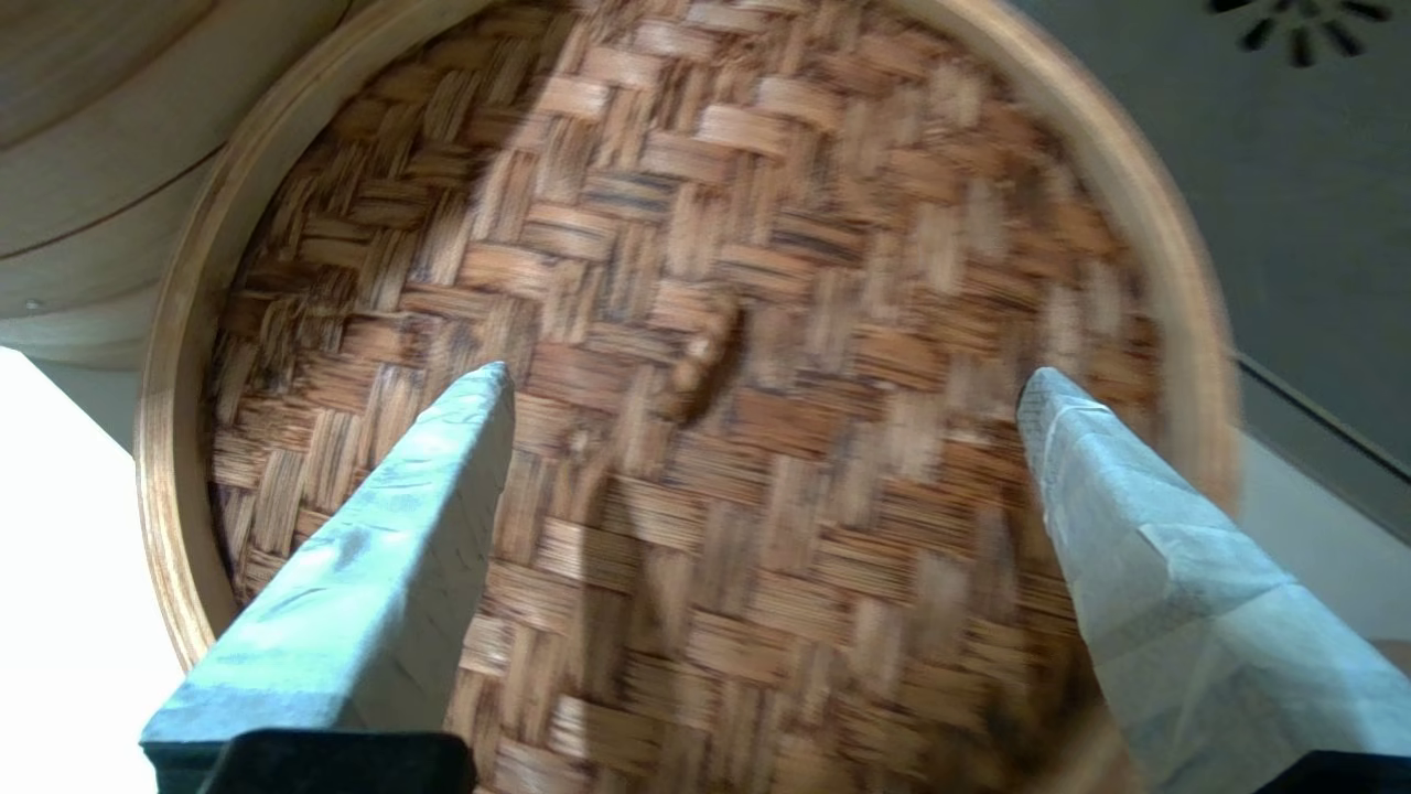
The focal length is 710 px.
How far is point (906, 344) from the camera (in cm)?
17.3
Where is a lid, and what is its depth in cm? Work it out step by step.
Position in the image: (707, 199)
Edges: (207, 397), (1162, 397)
Apparent size = 1162 - 207 = 955 px
Actual size ≈ 24.1 cm
Distance from the camera = focal length · actual size / apparent size = 710 · 24.1 / 955 = 17.9 cm
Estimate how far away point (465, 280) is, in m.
0.176
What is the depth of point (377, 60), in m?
0.192
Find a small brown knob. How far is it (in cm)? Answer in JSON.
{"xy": [701, 364], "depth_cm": 16.8}
